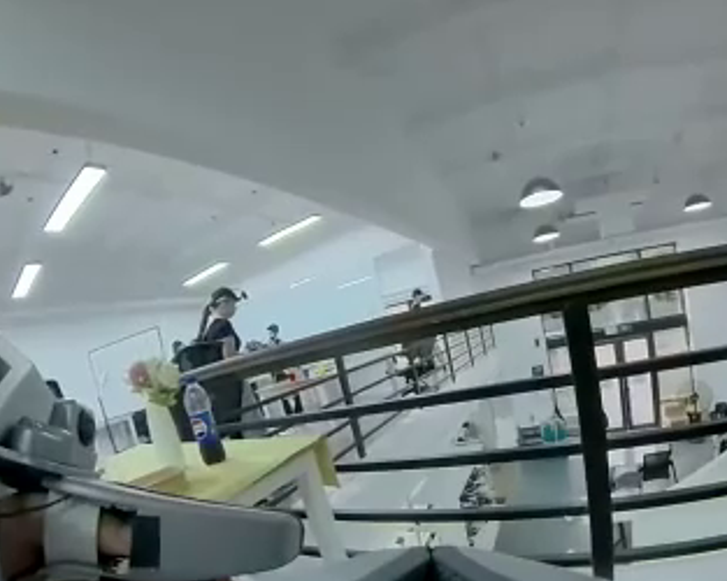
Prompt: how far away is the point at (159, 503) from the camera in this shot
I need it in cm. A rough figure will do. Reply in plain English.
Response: The point at (159, 503) sits 11 centimetres from the camera.

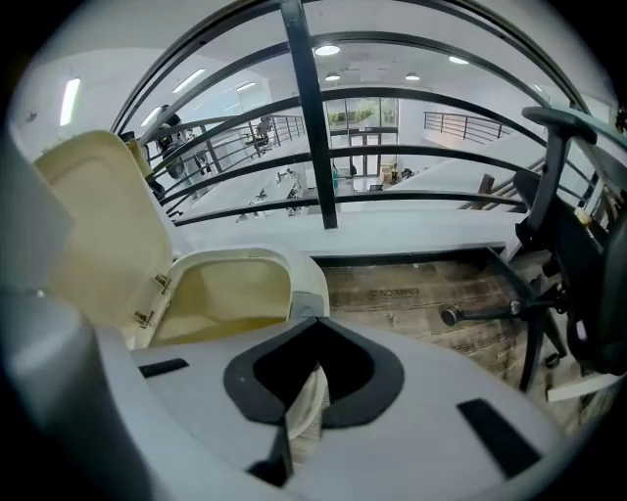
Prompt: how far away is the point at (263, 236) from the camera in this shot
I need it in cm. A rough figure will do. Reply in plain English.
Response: The point at (263, 236) sits 74 centimetres from the camera.

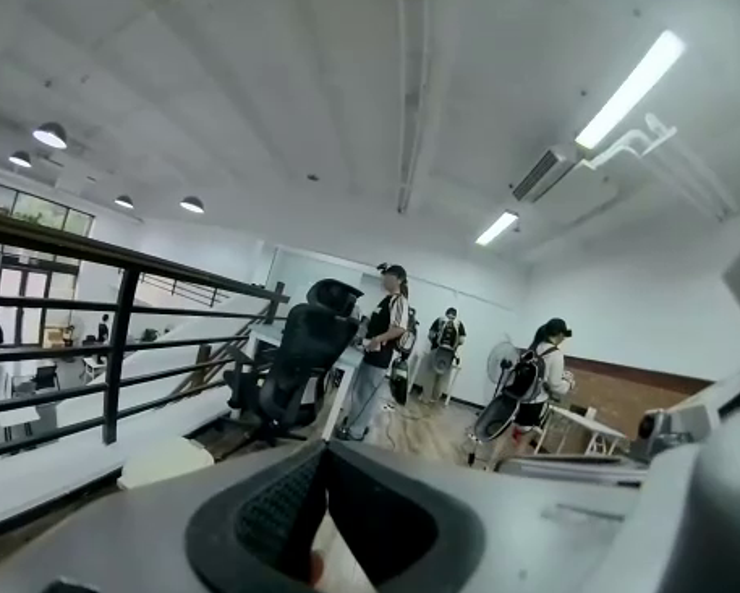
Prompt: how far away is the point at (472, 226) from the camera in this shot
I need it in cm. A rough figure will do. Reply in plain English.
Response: The point at (472, 226) sits 481 centimetres from the camera.

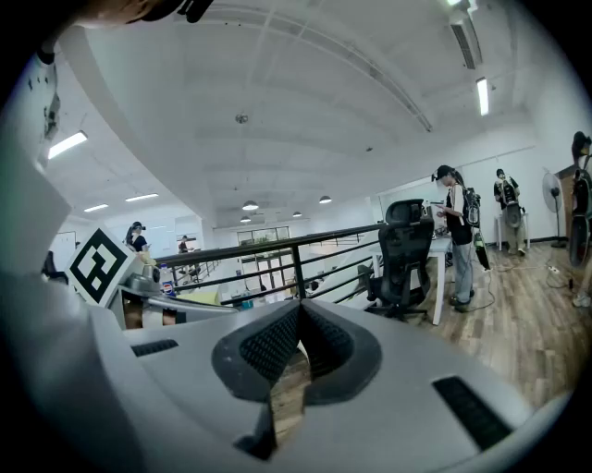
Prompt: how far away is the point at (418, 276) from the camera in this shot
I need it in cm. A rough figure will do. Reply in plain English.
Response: The point at (418, 276) sits 86 centimetres from the camera.

